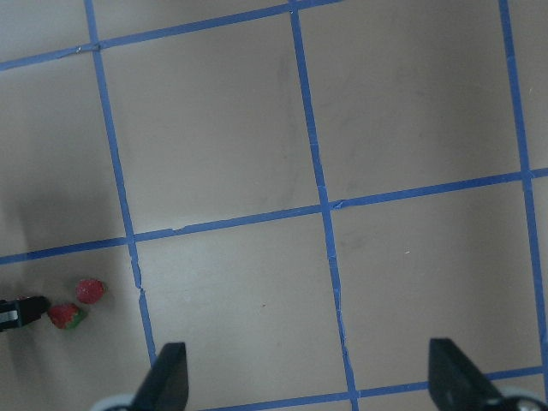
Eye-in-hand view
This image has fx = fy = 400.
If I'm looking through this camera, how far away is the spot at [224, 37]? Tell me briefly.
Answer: Looking through the camera, the spot at [224, 37] is about 471 millimetres away.
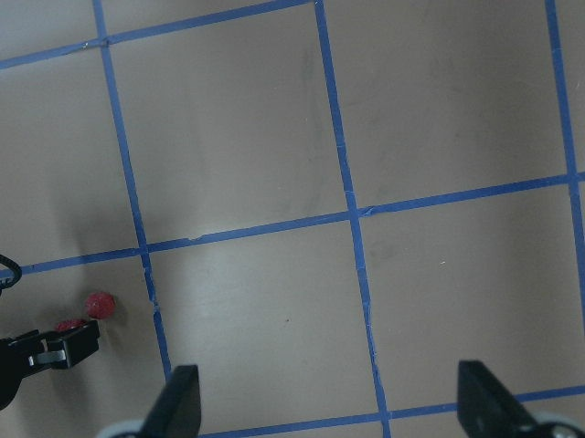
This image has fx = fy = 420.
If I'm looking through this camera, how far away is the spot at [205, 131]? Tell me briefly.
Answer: Looking through the camera, the spot at [205, 131] is about 475 millimetres away.
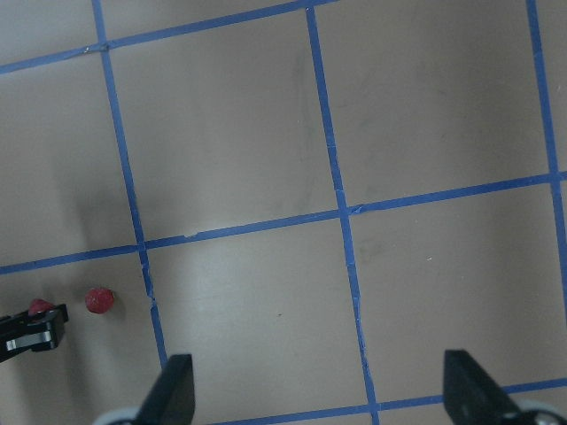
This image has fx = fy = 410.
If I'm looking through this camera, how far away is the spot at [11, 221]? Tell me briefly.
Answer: Looking through the camera, the spot at [11, 221] is about 504 millimetres away.
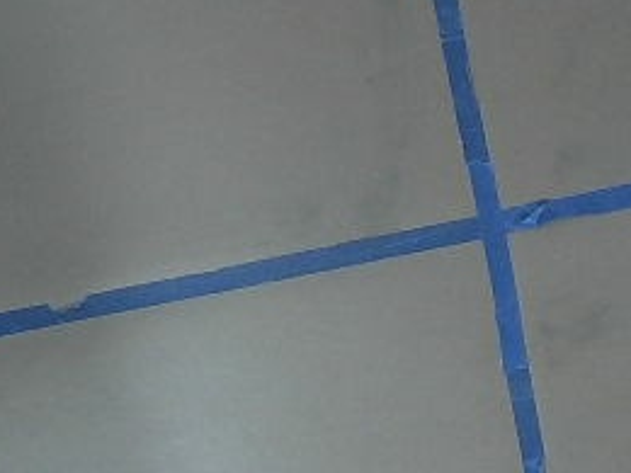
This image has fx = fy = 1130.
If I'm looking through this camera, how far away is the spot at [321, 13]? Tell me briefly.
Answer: Looking through the camera, the spot at [321, 13] is about 464 millimetres away.
